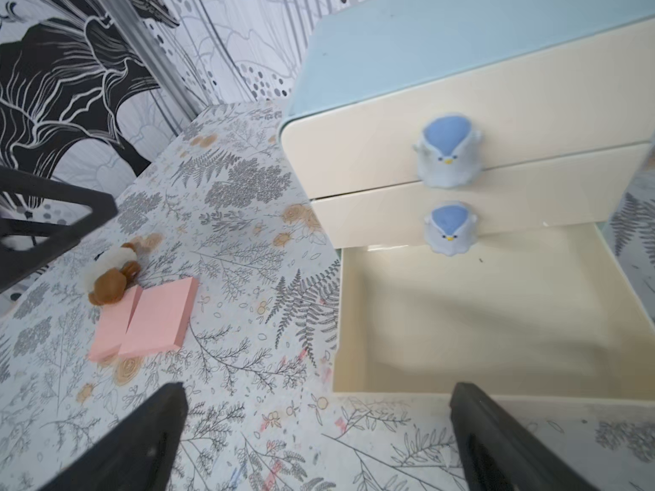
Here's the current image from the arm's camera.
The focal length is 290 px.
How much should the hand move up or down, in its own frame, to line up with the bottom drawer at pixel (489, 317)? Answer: 58 mm down
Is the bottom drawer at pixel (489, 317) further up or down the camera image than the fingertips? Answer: up
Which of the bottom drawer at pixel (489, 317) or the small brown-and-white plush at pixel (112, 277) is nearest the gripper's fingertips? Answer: the bottom drawer
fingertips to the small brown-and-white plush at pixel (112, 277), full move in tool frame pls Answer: 272 mm to the left / 124 mm down / 247 mm forward
